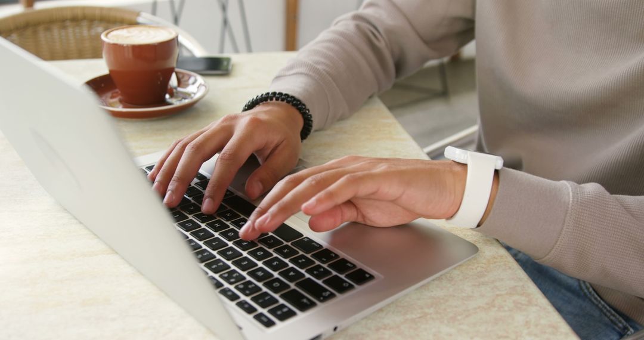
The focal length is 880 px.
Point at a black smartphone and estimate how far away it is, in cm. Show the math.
Pixel: (206, 64)
Opposite edges: (176, 63), (232, 66)
Apparent size = √((232 − 176)² + (66 − 63)²) = 56 px
True size ≈ 7.5 cm
Distance from the camera = focal length × true size ÷ apparent size = 880 × 7.5 ÷ 56 = 117.9 cm
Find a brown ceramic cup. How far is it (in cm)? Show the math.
Pixel: (141, 61)
Opposite edges: (133, 25), (150, 104)
Apparent size = √((150 − 133)² + (104 − 25)²) = 81 px
True size ≈ 9.1 cm
Distance from the camera = focal length × true size ÷ apparent size = 880 × 9.1 ÷ 81 = 98.9 cm
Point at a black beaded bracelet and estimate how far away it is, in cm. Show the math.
Pixel: (287, 100)
Opposite edges: (257, 95), (312, 121)
Apparent size = √((312 − 257)² + (121 − 95)²) = 61 px
True size ≈ 6.7 cm
Distance from the camera = focal length × true size ÷ apparent size = 880 × 6.7 ÷ 61 = 96.7 cm
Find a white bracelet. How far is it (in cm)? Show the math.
Pixel: (474, 185)
Opposite edges: (469, 227), (476, 152)
Apparent size = √((476 − 469)² + (227 − 152)²) = 75 px
True size ≈ 6.8 cm
Distance from the camera = focal length × true size ÷ apparent size = 880 × 6.8 ÷ 75 = 79.8 cm
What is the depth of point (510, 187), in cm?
80.1
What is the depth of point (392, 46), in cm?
113.8
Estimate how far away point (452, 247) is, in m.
0.773
